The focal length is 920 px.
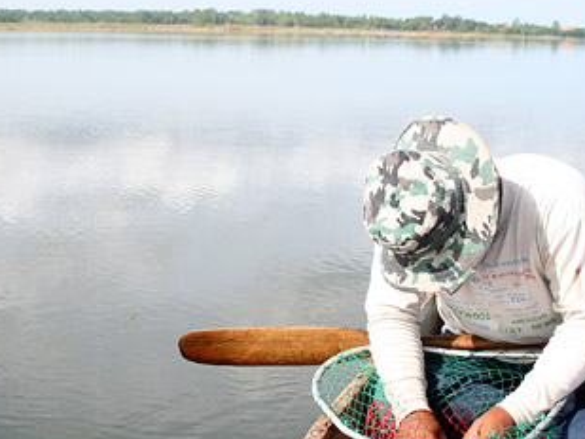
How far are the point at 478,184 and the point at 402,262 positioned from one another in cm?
35

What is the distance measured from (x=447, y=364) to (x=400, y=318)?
382 millimetres

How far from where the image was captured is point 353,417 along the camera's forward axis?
356 centimetres

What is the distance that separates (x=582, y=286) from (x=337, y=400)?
3.87 ft

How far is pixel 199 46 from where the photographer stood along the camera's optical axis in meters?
51.6

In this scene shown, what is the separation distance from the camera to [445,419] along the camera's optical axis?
10.7 feet

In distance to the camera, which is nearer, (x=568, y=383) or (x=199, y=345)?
(x=568, y=383)

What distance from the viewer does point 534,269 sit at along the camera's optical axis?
2.95m

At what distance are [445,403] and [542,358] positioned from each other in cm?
51

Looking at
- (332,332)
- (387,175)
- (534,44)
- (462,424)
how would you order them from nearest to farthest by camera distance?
(387,175) → (462,424) → (332,332) → (534,44)

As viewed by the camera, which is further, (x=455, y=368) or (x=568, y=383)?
(x=455, y=368)

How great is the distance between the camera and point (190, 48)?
159ft

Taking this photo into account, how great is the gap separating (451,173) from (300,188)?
7.96 meters

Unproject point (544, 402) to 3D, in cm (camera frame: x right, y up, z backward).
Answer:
(78, -57, -284)

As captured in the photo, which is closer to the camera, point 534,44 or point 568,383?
point 568,383

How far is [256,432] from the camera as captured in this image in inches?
190

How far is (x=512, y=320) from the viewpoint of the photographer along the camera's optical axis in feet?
10.3

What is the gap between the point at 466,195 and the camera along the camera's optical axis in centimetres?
273

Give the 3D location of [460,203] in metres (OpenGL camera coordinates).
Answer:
(0.49, 0.05, -2.71)

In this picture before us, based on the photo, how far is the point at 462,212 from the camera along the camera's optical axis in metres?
2.73

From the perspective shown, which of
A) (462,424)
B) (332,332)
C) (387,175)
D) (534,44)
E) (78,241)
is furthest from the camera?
(534,44)

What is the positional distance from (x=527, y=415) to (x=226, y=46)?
5112 cm

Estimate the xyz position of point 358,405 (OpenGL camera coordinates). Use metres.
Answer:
(0.27, -0.75, -3.66)
